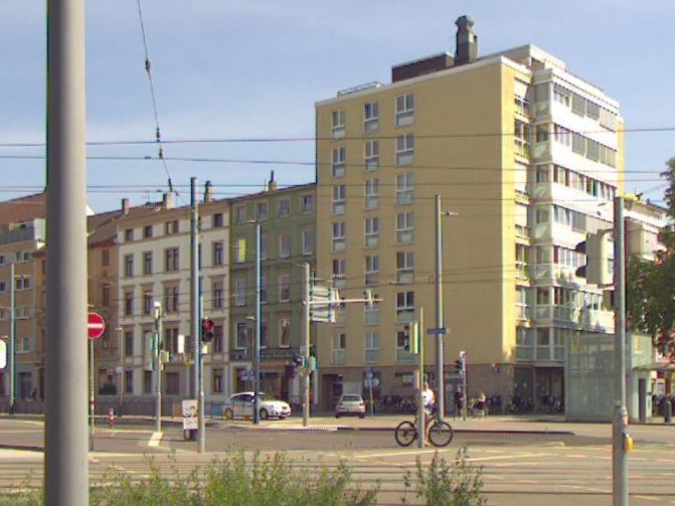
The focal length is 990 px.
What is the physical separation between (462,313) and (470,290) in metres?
1.54

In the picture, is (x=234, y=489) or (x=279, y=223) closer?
(x=234, y=489)

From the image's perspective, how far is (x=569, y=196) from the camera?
7364 cm

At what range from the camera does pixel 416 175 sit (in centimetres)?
7143

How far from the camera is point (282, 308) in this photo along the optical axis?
256ft

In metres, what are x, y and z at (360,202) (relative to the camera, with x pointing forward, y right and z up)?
(74.18, 1.53, 3.43)

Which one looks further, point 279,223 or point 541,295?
point 279,223

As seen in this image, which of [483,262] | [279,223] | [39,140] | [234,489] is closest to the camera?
[39,140]

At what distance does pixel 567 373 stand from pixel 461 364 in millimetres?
17140

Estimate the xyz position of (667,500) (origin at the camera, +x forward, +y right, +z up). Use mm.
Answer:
(13117, 4280, -3114)

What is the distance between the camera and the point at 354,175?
245 ft

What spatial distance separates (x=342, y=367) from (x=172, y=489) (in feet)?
218

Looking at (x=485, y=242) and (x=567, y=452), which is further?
(x=485, y=242)

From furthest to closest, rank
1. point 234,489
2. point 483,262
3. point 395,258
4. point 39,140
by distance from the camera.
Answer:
point 395,258 → point 483,262 → point 234,489 → point 39,140

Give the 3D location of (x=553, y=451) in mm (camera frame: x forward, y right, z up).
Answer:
(22223, 4771, -4246)

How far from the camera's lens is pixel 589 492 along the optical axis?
1387cm

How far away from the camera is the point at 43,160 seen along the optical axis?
6.30 meters

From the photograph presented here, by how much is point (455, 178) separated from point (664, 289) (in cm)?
1524

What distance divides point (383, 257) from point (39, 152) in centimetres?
6662

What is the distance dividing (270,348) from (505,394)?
20.3 meters

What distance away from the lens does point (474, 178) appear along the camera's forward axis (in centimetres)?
6867

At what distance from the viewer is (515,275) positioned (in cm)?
6918

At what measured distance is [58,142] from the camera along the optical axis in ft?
20.5
